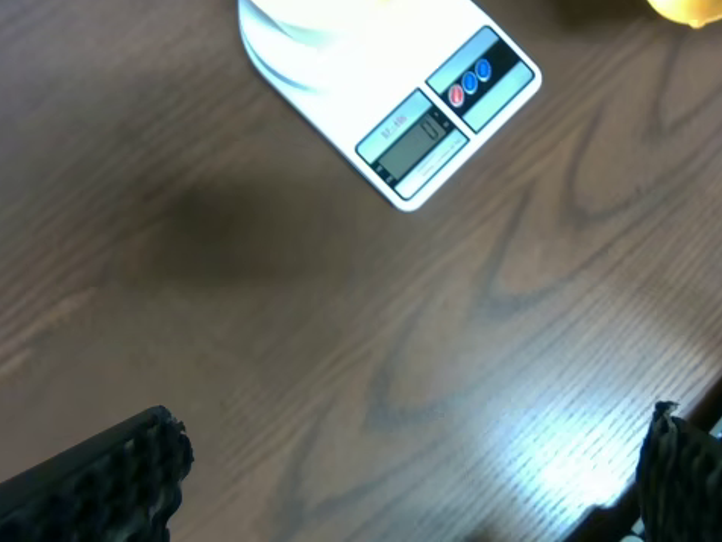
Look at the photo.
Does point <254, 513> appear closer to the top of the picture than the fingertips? no
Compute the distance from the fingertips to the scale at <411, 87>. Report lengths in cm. 31.3 cm
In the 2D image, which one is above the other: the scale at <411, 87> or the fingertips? the scale at <411, 87>
